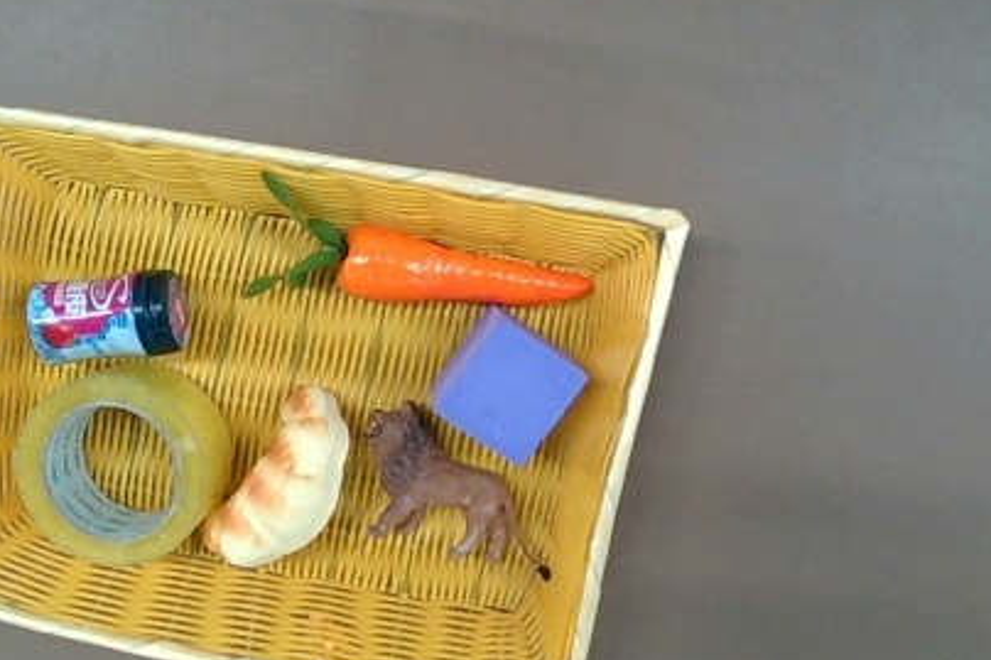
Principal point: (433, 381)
With the camera at the origin and axes x right, y up, z backward, what are the coordinates of the tape in mm?
(-211, -73, -550)

